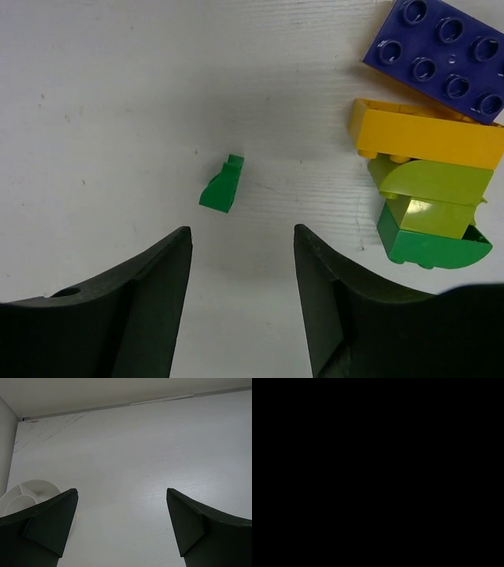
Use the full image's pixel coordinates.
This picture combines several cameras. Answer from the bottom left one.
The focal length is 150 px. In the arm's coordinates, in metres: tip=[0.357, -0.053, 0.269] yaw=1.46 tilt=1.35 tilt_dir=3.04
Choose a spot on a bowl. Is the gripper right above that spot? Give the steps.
Bowl: at (23, 496)
Spot straight below the gripper: (128, 527)
Gap right in the image: about -0.200 m
Gap up in the image: about 0.042 m
Image right, in the arm's axes = (cos(yaw), sin(yaw)) = (cos(1.46), sin(1.46)) = (0.111, 0.994)
Image up, in the arm's axes = (-sin(yaw), cos(yaw)) = (-0.994, 0.111)
Move = gap right * image right + gap up * image up = -0.200 * (0.111, 0.994) + 0.042 * (-0.994, 0.111) = (-0.064, -0.194) m
Target = tip + move = (0.357, -0.053) + (-0.064, -0.194) = (0.293, -0.247) m
Length of the move = sqrt((-0.064)^2 + (-0.194)^2) = 0.204 m
Lined up (within 0.02 m)? 0.204 >= 0.02, so no
